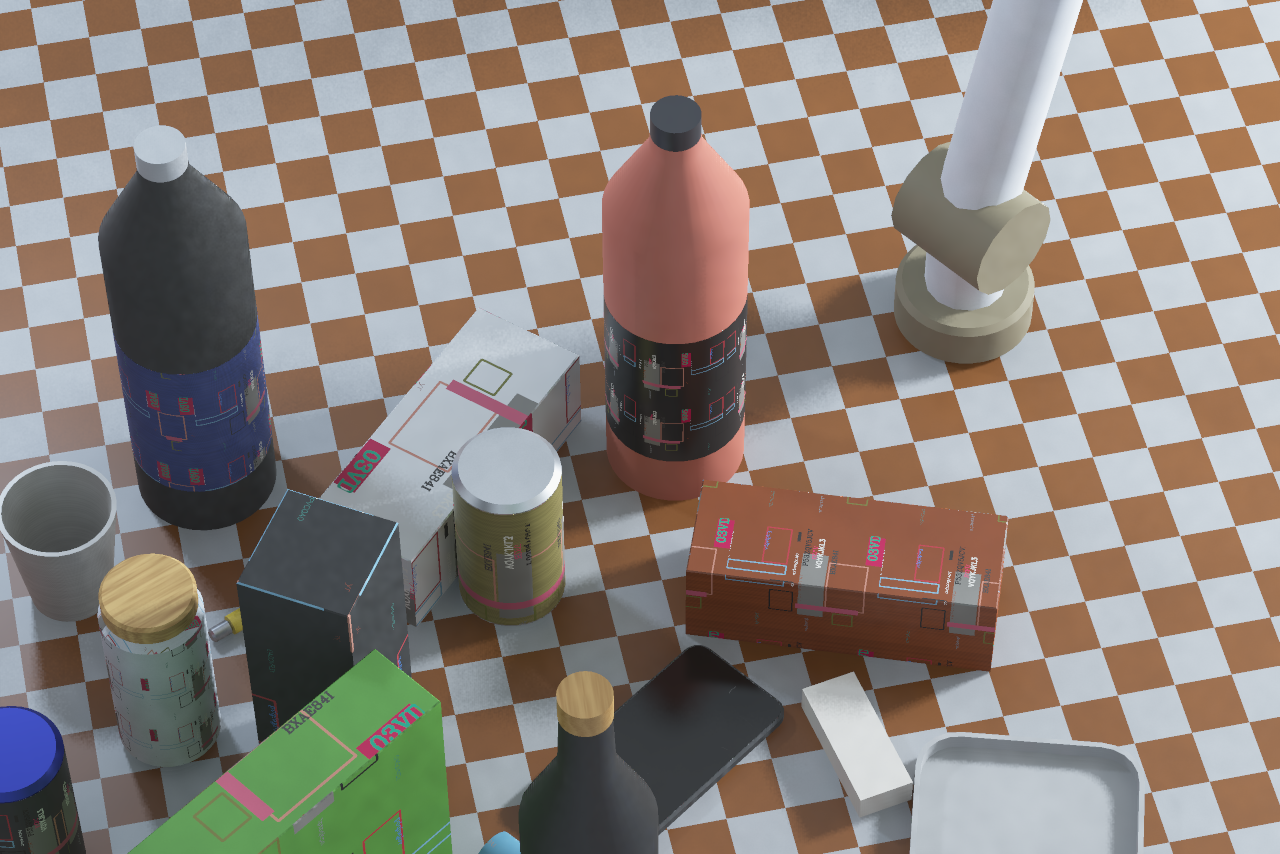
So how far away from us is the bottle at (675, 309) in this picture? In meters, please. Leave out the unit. 2.44
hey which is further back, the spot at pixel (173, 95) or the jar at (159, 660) spot at pixel (173, 95)
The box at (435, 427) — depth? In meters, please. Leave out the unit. 2.54
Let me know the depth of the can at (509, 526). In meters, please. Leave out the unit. 2.45
